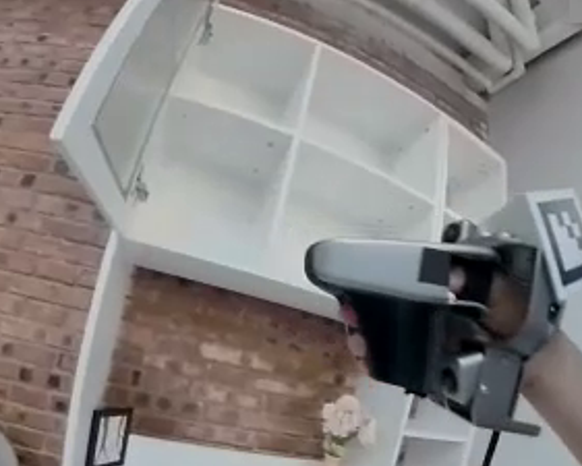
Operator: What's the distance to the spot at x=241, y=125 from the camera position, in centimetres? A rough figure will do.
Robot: 70 cm
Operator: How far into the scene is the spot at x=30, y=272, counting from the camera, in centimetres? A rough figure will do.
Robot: 69 cm
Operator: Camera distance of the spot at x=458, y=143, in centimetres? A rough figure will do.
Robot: 99 cm
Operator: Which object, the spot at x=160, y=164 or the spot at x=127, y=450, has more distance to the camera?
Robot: the spot at x=160, y=164
